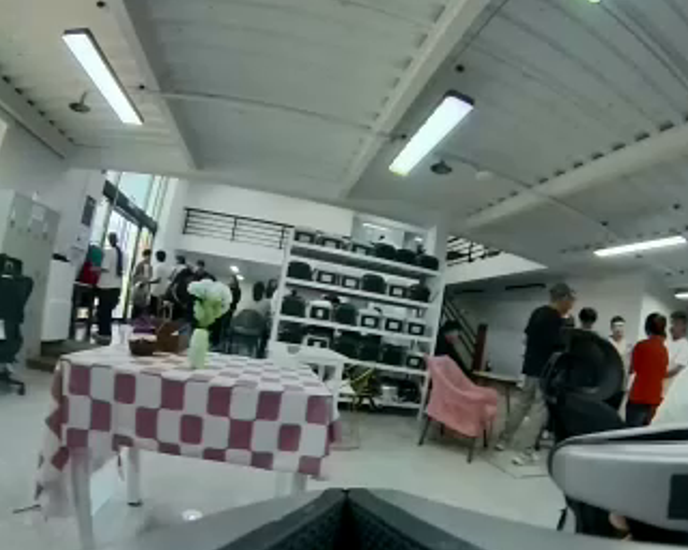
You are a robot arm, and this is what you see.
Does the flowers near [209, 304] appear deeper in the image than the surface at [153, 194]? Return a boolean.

false

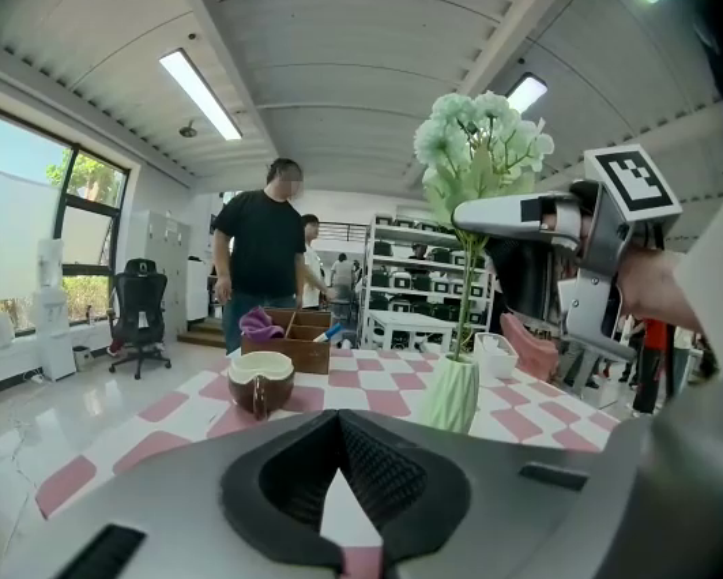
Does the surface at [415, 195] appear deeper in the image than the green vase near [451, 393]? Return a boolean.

true

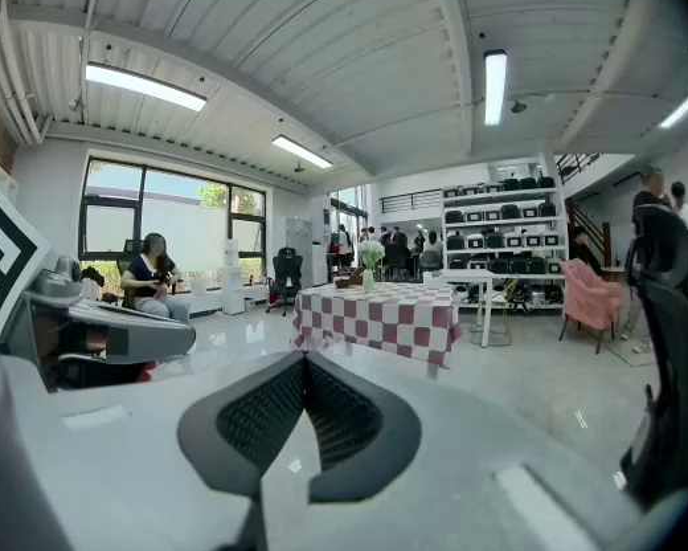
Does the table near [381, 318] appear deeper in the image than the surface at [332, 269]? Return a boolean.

false

